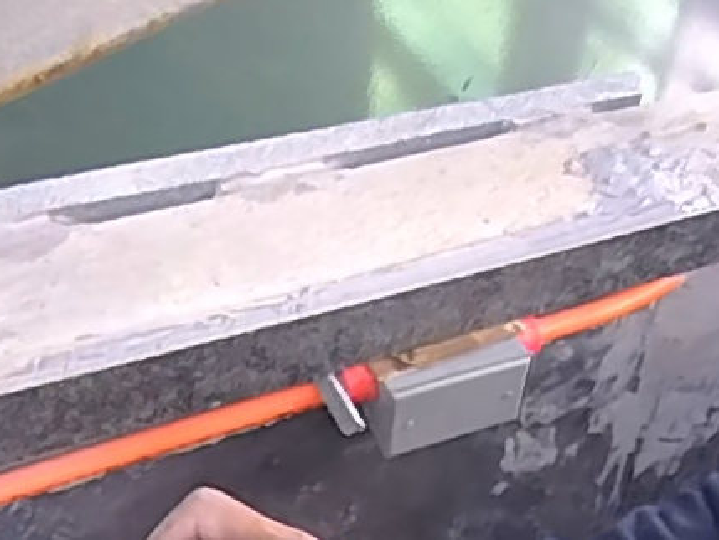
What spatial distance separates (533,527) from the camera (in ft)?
3.421

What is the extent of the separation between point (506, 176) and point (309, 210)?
178 millimetres

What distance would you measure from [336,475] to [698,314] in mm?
370

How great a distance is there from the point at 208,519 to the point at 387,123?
1.708ft

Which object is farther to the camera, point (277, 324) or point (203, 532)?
point (277, 324)

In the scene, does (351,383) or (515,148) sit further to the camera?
(515,148)

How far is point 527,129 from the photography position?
0.891 metres

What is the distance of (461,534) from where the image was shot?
101.5 centimetres

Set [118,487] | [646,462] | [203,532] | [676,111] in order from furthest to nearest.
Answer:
[646,462], [676,111], [118,487], [203,532]

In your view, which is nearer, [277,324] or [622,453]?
[277,324]

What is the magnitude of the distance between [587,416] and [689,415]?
0.541 feet

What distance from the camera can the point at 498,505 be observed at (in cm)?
100.3

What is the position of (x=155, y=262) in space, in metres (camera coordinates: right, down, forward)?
(-0.154, -0.006, 0.727)

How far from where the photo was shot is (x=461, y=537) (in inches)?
40.06

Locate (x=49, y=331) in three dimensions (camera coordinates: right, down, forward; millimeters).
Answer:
(-212, 42, 661)

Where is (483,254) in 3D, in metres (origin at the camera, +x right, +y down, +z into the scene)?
(0.096, -0.012, 0.734)

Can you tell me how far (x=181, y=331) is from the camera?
66.2 cm

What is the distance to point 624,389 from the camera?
0.931 m

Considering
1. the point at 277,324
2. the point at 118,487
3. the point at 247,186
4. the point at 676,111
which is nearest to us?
the point at 277,324

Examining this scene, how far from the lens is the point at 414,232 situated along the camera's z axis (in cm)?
76.5

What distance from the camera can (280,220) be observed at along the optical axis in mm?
768

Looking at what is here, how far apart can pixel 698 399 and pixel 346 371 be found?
492mm

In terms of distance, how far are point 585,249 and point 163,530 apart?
44.0 cm
